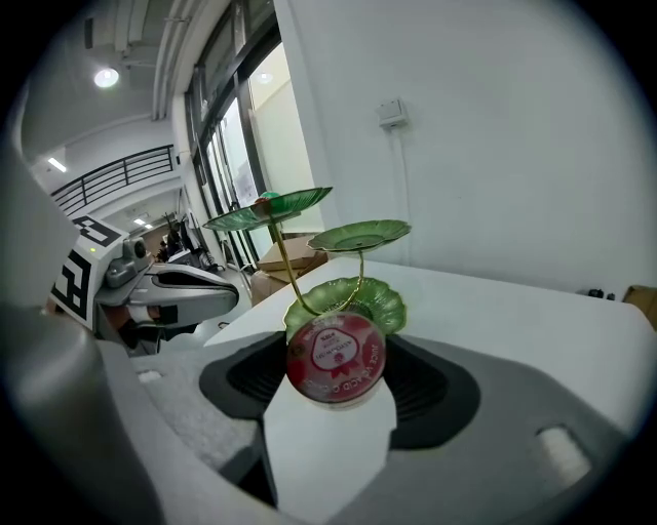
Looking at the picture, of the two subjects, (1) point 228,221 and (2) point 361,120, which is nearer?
(1) point 228,221

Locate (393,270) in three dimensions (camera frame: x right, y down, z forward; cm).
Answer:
(20.5, 3.7, 48.0)

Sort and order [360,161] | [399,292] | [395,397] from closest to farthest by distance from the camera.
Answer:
[395,397] → [399,292] → [360,161]

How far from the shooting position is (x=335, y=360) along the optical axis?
0.080 metres

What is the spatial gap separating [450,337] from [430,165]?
46.1 centimetres

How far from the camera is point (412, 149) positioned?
0.386 metres

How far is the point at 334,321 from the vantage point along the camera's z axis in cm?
10.4

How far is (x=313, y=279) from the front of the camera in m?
0.544

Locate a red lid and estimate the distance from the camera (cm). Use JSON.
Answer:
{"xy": [336, 355], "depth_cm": 8.3}

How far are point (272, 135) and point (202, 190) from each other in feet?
9.292

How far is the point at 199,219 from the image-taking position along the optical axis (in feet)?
8.920

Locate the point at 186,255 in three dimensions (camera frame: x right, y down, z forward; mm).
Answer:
(-2556, -50, 2171)

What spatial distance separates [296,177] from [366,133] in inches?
31.43

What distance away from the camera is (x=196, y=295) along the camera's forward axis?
112 millimetres

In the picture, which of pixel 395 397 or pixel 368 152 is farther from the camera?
pixel 368 152

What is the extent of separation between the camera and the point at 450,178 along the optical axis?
36.0 centimetres

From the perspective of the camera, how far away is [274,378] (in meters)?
0.073

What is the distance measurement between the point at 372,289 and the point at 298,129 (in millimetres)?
1172
